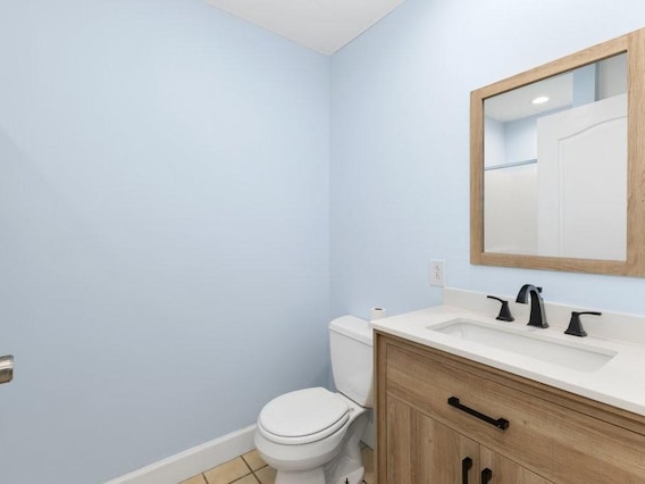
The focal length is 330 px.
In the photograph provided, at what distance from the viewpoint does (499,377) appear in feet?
2.92

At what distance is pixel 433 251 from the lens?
157 cm

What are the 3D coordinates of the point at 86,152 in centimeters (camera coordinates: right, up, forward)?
(-100, 38, 135)

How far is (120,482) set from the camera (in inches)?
56.3

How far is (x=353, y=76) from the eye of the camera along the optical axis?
1.96 meters

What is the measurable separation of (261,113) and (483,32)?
113cm

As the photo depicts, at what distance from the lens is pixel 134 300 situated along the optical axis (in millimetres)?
1475

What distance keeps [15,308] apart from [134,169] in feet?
2.33

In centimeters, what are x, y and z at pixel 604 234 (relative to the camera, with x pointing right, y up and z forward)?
(92, 2, 109)

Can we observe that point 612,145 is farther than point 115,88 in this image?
No

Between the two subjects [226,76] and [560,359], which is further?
[226,76]

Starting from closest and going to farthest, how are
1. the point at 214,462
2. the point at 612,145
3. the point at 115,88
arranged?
the point at 612,145 → the point at 115,88 → the point at 214,462

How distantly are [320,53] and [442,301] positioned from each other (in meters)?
1.70

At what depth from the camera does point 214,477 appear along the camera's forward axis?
1624 millimetres

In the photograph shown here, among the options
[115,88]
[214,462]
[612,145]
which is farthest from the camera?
[214,462]

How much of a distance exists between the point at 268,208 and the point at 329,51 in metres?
1.11

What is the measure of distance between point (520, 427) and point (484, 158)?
995 millimetres

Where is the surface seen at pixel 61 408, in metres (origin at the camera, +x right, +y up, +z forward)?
(-1.08, -0.69, 1.30)

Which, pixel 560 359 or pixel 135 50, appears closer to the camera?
pixel 560 359

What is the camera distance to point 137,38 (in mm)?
1458

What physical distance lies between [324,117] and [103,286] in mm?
1584

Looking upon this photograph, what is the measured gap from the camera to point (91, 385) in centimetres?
137

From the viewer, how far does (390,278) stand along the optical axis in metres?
1.77
